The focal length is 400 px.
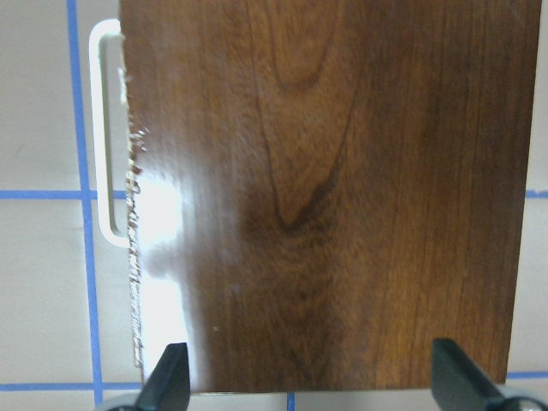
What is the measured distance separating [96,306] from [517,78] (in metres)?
0.48

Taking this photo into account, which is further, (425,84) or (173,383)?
(425,84)

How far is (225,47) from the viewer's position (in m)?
0.24

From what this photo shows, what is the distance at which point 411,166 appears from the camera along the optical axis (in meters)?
0.26

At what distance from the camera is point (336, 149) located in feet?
0.84

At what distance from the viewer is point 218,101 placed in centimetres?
24.7

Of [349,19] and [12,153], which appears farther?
[12,153]

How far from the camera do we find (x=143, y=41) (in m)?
0.24

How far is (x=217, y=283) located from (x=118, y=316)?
10.91 inches

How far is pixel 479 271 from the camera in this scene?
27.4cm

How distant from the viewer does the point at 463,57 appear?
0.823ft

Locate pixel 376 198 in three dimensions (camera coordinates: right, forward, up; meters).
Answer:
(0.066, 0.261, 0.006)

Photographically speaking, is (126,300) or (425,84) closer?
(425,84)

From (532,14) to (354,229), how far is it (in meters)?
0.17

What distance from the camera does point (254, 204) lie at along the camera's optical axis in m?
0.26

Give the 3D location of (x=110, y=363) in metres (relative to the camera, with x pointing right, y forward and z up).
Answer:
(-0.205, 0.489, -0.193)

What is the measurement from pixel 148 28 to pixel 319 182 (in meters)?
0.14
